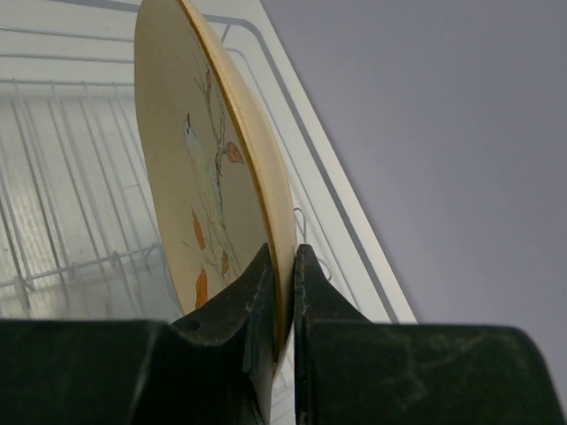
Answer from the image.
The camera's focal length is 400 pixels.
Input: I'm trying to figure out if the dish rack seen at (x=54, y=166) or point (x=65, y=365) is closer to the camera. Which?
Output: The closer one is point (x=65, y=365).
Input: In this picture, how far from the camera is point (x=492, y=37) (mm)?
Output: I'd estimate 393 mm.
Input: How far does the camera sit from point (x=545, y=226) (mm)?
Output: Approximately 391 mm.
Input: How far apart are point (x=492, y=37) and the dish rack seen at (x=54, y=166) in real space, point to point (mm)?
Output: approx 458 mm
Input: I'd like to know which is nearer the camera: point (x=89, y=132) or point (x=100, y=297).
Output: Point (x=100, y=297).
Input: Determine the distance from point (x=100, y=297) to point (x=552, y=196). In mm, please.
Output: approx 443 mm
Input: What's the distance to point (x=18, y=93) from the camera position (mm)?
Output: Somewhere near 398 mm.
